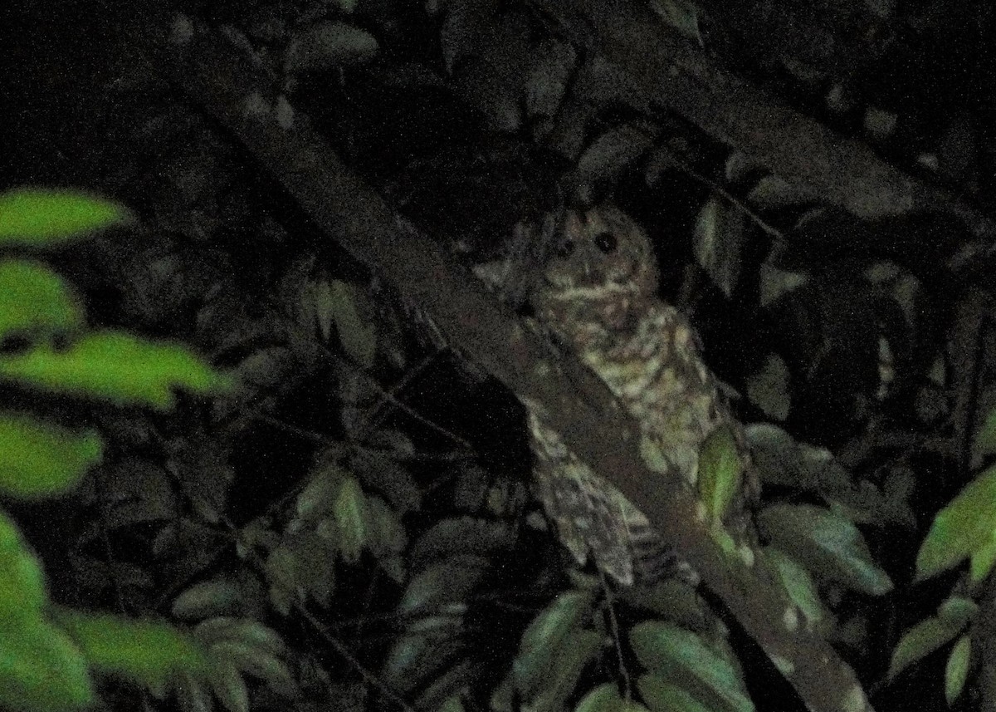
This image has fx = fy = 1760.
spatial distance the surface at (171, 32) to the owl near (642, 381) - 0.8 metres
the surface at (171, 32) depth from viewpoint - 1.1 metres
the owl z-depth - 1.7 metres
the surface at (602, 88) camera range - 1.6 metres
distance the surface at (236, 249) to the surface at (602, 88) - 0.4 metres
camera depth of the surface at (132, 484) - 1.6 metres
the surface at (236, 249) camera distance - 1.7 metres
